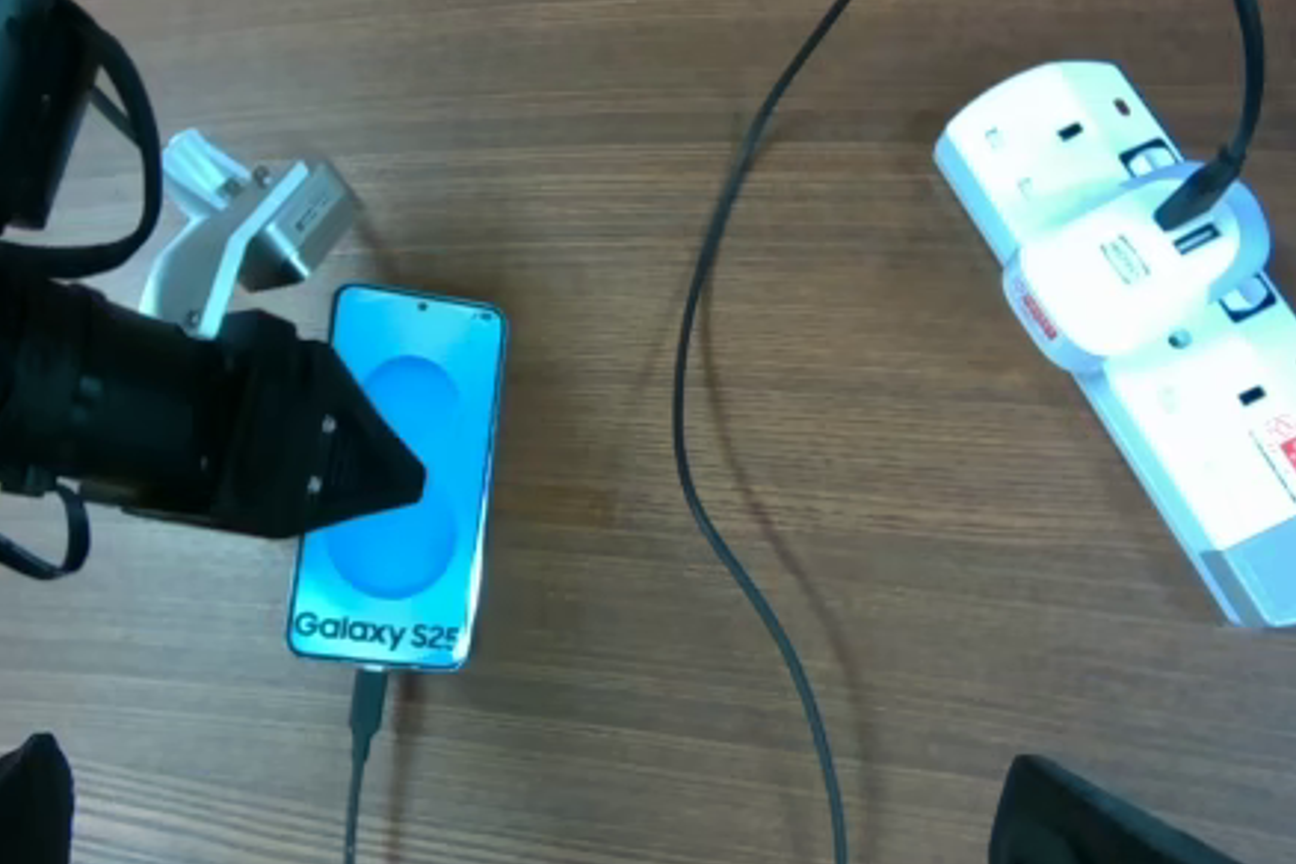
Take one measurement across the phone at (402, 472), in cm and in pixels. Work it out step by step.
Real size ≈ 14.0 cm
Opposite edges: (375, 663), (428, 294)
Apparent size = √((428 − 375)² + (663 − 294)²) = 373 px
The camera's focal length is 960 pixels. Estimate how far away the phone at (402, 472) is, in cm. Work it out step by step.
Depth = focal length × real size / apparent size = 960 × 14.0 / 373 = 36.0 cm
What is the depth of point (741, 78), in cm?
39.0
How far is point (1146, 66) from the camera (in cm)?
35.7
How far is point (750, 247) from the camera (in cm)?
38.0
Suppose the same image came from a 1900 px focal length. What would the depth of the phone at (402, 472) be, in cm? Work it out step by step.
Depth = focal length × real size / apparent size = 1900 × 14.0 / 373 = 71.3 cm
